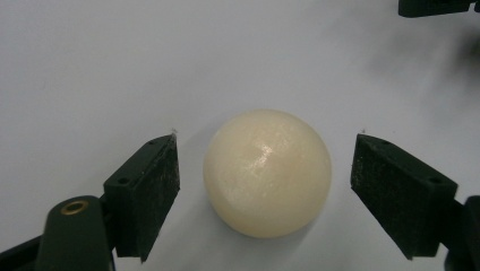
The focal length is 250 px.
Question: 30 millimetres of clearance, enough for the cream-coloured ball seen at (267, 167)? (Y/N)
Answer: N

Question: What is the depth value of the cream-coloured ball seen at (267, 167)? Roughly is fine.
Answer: Roughly 0.12 metres from the viewpoint.

